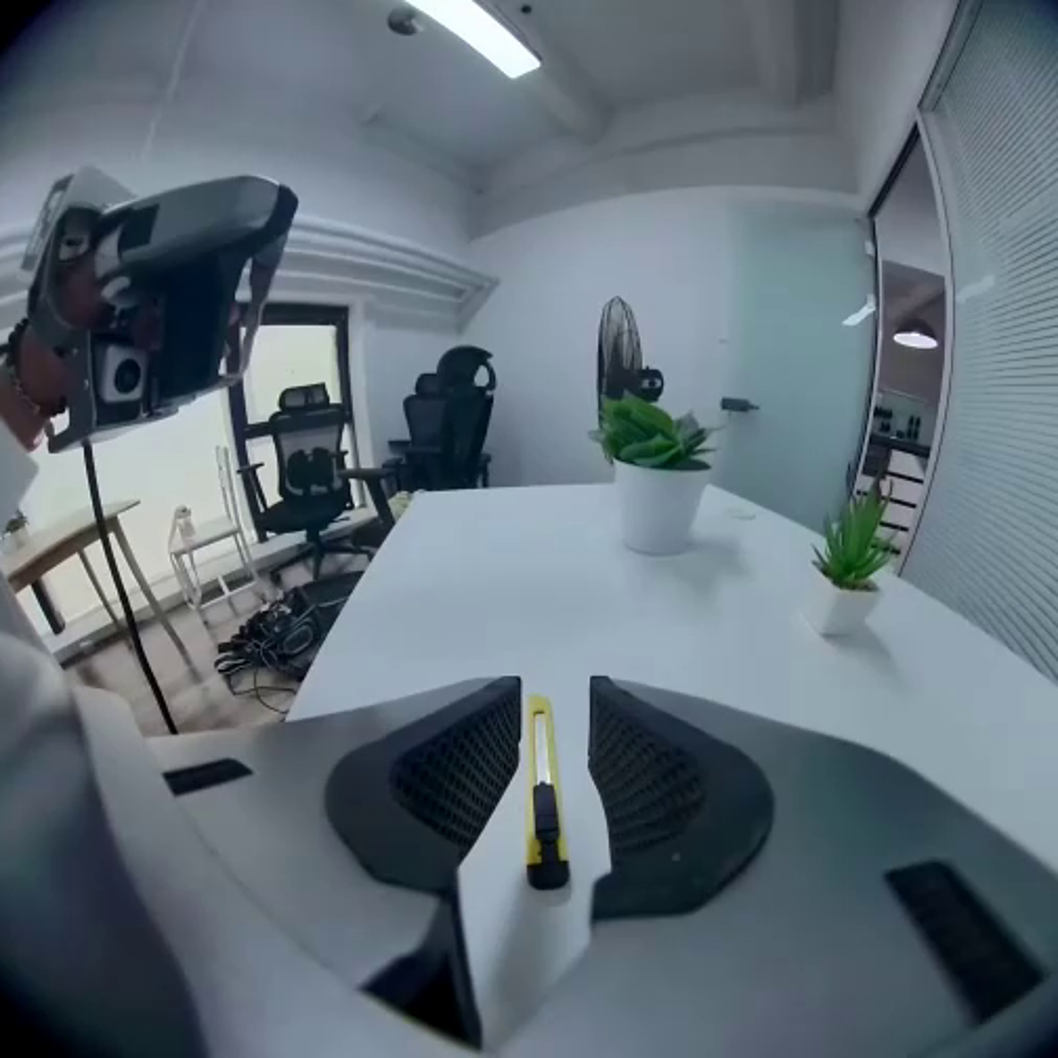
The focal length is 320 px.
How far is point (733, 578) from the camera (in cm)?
30.7
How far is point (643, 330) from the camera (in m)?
1.928
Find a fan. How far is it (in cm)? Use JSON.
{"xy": [622, 372], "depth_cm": 133.5}
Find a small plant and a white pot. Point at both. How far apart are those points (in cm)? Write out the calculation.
Small plant: pixel (641, 433), depth ~ 30.6 cm
White pot: pixel (660, 500), depth ~ 31.2 cm
Gap in the image plane ~ 7.0 cm
Depth gap = 31.2 - 30.6 = 0.6 cm
Straight-line distance = sqrt(gap in the image plane**2 + depth gap**2) = sqrt(7.0**2 + 0.6**2) = 7.0 cm
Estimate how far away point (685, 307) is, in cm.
173.7
